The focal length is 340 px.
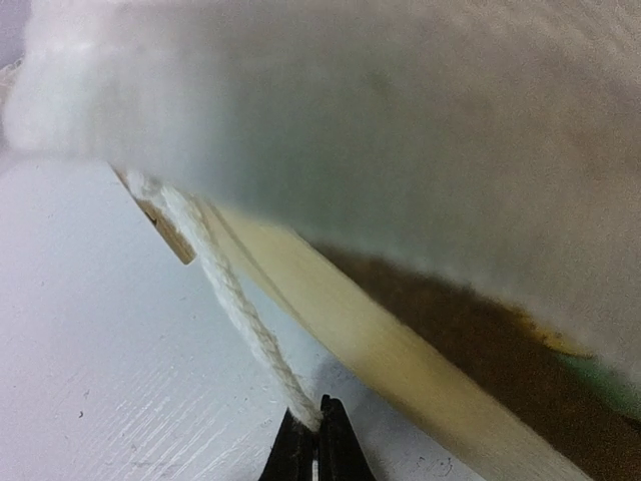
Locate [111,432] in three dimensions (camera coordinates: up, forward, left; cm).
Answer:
(-8.0, 11.3, 8.5)

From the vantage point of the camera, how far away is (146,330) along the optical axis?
0.14 metres

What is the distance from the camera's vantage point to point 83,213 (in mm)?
167

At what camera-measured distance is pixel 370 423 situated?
0.384 ft

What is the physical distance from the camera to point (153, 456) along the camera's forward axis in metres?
0.11

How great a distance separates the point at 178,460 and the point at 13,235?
17.2 cm

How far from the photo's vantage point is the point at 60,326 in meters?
0.14

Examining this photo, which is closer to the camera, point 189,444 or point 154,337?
point 189,444

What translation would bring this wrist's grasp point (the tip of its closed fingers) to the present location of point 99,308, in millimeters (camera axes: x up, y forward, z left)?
(20, 46, 102)

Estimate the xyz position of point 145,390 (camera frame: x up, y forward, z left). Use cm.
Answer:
(-6.2, 12.3, 7.0)

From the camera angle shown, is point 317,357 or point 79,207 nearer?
point 317,357

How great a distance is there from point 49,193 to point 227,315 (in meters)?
0.15

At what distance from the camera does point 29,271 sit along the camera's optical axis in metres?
0.15

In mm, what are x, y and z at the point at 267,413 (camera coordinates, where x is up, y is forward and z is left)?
(-65, 120, 17)

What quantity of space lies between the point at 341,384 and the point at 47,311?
149 millimetres

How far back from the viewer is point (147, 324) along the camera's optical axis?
0.449 ft

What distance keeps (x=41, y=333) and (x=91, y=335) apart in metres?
0.04

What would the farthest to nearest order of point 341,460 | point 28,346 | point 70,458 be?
point 28,346 → point 70,458 → point 341,460

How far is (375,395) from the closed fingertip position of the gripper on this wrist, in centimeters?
3.7

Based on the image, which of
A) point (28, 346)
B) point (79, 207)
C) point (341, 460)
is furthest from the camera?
point (79, 207)

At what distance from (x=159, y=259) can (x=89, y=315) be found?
0.04m

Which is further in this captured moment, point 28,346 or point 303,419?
point 28,346

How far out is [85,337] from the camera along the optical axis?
0.437ft

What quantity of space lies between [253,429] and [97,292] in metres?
0.10

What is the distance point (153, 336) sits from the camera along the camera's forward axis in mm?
134

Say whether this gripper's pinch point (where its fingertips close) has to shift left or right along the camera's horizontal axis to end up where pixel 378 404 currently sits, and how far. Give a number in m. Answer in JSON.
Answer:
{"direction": "right", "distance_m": 0.024}

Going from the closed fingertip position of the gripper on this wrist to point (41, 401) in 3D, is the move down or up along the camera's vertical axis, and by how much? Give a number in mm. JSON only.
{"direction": "down", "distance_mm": 25}
